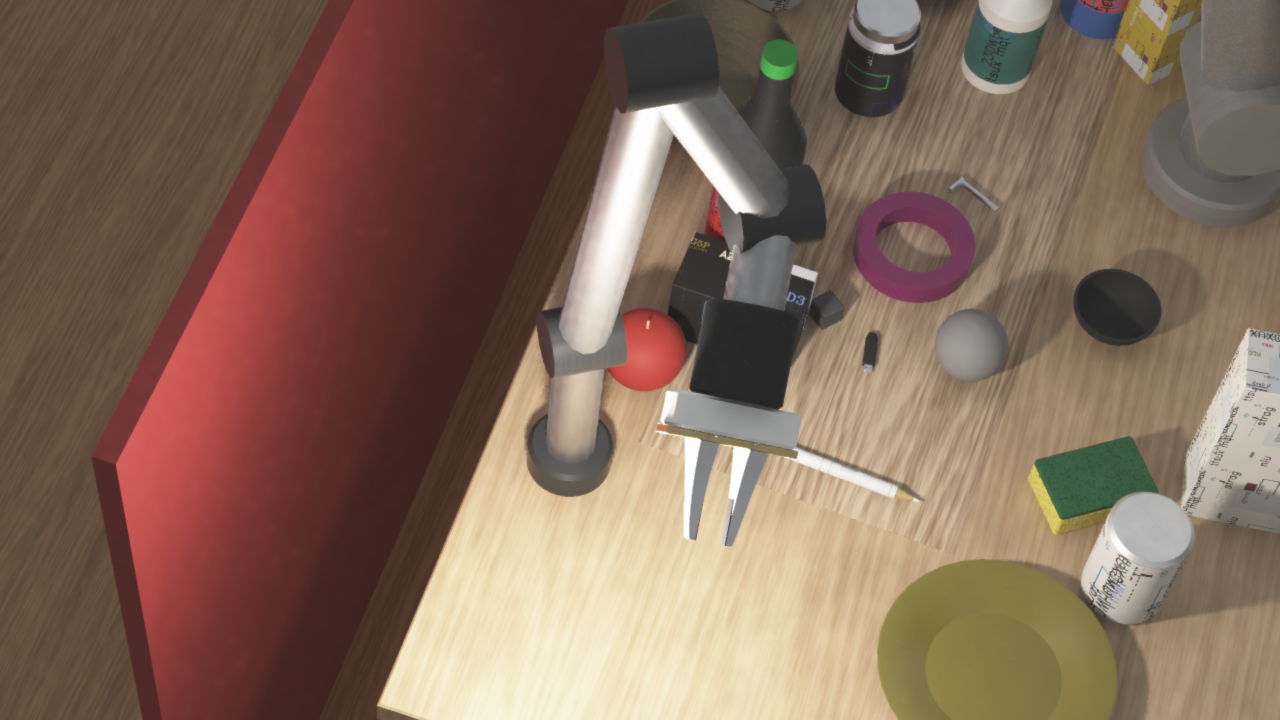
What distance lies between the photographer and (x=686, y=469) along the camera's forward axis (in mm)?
1809

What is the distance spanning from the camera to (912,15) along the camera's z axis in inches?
95.48

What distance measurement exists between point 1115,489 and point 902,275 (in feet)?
0.945

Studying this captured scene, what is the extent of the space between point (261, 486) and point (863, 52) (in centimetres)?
70.1

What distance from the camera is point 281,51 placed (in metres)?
3.545

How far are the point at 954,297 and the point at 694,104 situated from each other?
775 millimetres

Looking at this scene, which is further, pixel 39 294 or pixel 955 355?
pixel 39 294

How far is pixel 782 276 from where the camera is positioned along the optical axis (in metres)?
1.803

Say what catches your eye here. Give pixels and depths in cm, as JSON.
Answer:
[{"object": "hex key", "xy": [973, 192], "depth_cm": 246.8}, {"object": "ball", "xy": [971, 345], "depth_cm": 230.1}]

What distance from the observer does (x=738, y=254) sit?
1.807 meters

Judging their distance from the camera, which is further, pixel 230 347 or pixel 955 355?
pixel 955 355

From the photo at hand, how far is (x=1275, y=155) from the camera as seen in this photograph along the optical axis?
2.397 m

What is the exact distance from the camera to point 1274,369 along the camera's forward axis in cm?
213.0

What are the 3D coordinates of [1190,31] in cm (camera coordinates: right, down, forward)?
(52.1, -31.1, 242.0)

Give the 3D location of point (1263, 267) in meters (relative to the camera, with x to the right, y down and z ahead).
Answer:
(0.598, -0.089, 2.452)

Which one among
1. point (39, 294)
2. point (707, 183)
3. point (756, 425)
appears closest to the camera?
point (756, 425)

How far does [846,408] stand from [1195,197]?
1.366 feet

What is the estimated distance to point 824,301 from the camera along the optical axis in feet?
7.746
